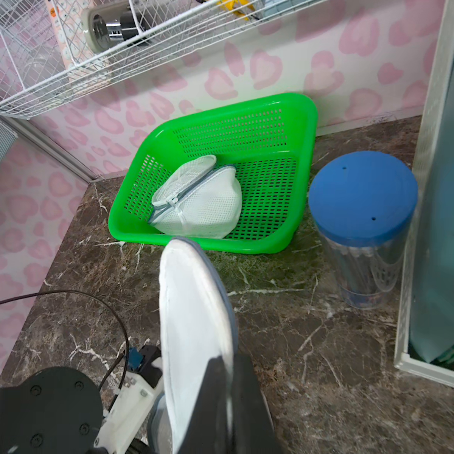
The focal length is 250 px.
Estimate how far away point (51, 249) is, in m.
0.744
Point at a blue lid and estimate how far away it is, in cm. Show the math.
Location: (363, 190)
Edges: (342, 155), (385, 241)
Size in the image = sqrt((385 - 342)^2 + (241 - 155)^2) = 96 px
Real size: about 6.7 cm
Depth = focal length * real size / size in the image = 250 * 6.7 / 96 = 17.4 cm
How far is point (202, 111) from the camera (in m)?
0.534
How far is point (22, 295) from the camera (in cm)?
64.6
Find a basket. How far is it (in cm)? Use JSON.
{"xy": [257, 134], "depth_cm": 48.7}
